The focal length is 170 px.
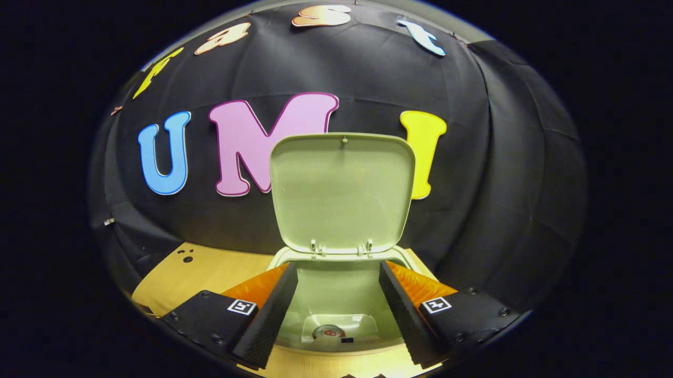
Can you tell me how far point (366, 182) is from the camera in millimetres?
219

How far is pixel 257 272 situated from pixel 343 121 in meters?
0.631

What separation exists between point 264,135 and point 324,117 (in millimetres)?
157

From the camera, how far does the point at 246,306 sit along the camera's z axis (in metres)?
0.060

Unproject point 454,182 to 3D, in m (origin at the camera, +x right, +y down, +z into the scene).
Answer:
(0.407, -0.044, 0.477)

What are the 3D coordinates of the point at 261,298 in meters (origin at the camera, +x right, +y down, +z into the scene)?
(-0.048, 0.075, 0.079)

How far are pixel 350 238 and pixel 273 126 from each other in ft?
1.112

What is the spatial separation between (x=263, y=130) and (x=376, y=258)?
400mm

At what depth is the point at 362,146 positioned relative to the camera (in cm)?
20.1

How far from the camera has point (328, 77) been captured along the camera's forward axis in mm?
324

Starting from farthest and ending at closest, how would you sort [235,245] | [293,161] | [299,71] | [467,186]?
1. [235,245]
2. [467,186]
3. [299,71]
4. [293,161]

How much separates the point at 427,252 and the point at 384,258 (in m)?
0.513

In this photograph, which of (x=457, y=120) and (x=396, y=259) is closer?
(x=396, y=259)

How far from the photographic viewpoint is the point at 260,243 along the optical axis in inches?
21.58

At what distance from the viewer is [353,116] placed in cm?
37.4

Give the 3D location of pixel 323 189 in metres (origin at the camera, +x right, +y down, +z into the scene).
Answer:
(-0.018, -0.007, 0.222)

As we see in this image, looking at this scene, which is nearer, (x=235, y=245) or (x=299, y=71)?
(x=299, y=71)

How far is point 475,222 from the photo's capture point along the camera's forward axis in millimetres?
488

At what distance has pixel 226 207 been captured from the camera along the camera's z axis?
1.476 feet

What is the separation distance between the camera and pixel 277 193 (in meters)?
0.223

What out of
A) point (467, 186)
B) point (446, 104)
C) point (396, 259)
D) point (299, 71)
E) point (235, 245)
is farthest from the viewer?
point (235, 245)

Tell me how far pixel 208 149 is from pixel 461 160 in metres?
0.793

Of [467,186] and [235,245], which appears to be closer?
[467,186]
